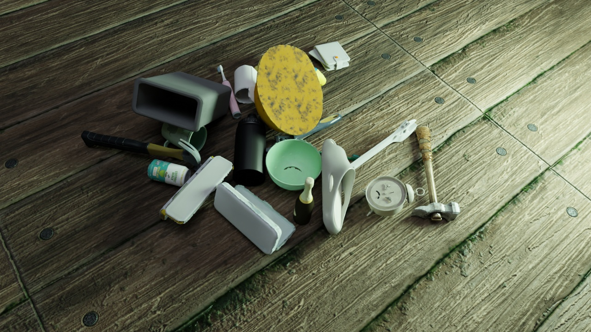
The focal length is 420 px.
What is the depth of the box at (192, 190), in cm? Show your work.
Endpoints: (223, 157), (165, 219)
True span: about 21.6 cm
Span in the image = sqrt((223 - 165)^2 + (219 - 157)^2) = 85 px
Distance = focal length * true span / span in the image = 420 * 21.6 / 85 = 106.7 cm
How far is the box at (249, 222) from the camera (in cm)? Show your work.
Endpoints: (216, 186), (284, 243)
True span: about 22.3 cm
Span in the image = sqrt((284 - 216)^2 + (243 - 186)^2) = 89 px
Distance = focal length * true span / span in the image = 420 * 22.3 / 89 = 105.2 cm
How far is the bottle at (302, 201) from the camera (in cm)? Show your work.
Endpoints: (311, 177), (299, 224)
True span: about 11.9 cm
Span in the image = sqrt((311 - 299)^2 + (224 - 177)^2) = 49 px
Distance = focal length * true span / span in the image = 420 * 11.9 / 49 = 102.0 cm
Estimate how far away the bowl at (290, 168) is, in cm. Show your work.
Endpoints: (265, 164), (321, 164)
True span: about 15.2 cm
Span in the image = 321 - 265 = 56 px
Distance = focal length * true span / span in the image = 420 * 15.2 / 56 = 114.0 cm
